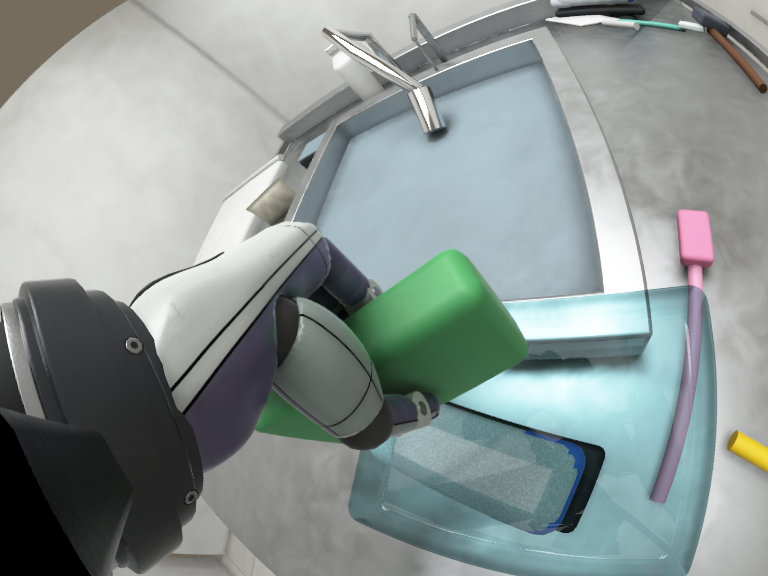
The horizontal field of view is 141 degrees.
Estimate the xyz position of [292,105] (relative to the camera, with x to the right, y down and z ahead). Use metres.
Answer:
(-0.759, -1.514, 2.219)

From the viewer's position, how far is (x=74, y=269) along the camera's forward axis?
112.6 cm

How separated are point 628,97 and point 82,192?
92.02 inches

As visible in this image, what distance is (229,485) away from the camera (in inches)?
22.55

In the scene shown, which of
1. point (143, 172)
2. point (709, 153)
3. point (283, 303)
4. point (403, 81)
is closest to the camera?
point (283, 303)

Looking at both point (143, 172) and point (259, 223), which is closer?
point (259, 223)

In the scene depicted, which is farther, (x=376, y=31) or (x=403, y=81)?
(x=376, y=31)

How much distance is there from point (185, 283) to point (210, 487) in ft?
2.842

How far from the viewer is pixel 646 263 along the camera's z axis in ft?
0.938

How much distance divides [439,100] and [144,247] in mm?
1783

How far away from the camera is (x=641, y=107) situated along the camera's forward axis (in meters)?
0.349

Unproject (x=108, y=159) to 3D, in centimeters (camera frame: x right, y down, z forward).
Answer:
(-168.1, -78.4, 126.8)

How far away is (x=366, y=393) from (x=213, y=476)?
2.720 feet

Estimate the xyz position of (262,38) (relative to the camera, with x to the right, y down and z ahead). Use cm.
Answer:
(-87.3, -179.3, 162.7)

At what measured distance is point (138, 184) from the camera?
1.448 m

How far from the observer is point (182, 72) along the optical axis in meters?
1.607

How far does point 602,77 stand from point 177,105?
7.913ft

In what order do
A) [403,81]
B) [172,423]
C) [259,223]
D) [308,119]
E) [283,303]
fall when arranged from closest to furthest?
1. [172,423]
2. [283,303]
3. [403,81]
4. [259,223]
5. [308,119]

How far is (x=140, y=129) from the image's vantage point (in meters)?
1.420

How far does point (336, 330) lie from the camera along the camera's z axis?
87 mm

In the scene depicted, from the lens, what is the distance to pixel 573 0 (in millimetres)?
471

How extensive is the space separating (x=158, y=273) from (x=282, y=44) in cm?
177.5
